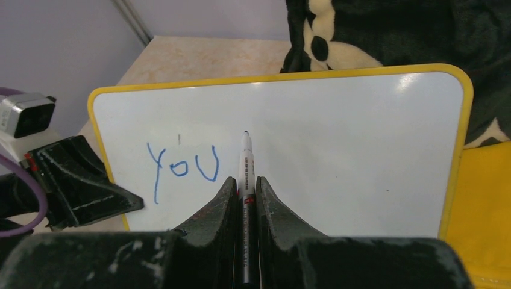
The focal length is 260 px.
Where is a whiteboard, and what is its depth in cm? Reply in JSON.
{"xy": [357, 130], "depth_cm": 21.2}
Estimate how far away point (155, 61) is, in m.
0.711
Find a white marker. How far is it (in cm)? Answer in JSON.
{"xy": [247, 174], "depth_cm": 13.5}
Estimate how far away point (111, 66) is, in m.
0.733
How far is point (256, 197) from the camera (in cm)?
11.0
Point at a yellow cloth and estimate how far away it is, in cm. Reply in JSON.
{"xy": [478, 236], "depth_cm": 28.7}
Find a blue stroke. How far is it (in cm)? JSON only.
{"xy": [213, 179], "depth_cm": 27.1}
